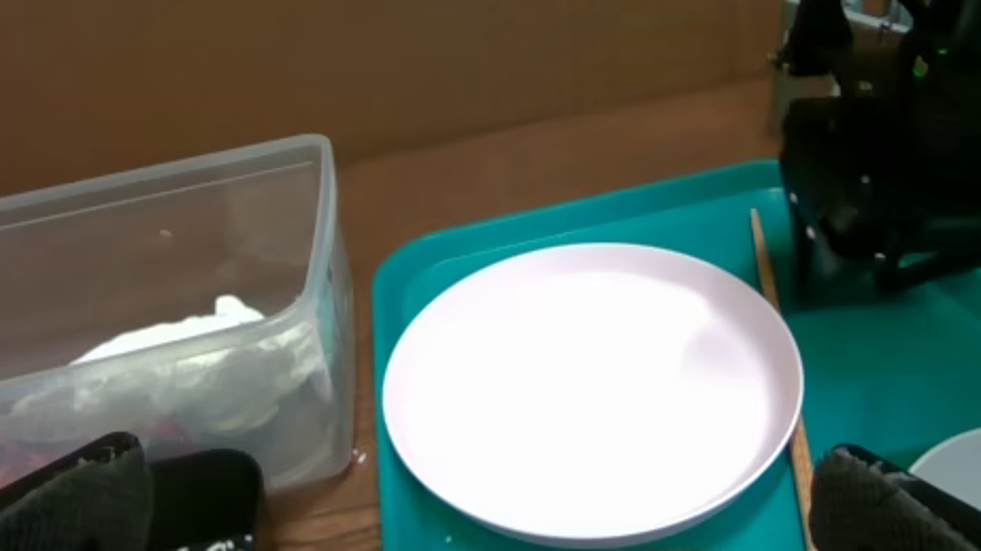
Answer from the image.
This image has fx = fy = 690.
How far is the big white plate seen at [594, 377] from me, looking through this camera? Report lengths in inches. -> Approximately 13.0 inches.
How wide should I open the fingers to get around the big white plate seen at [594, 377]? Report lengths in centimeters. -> Approximately 18.0 centimeters.
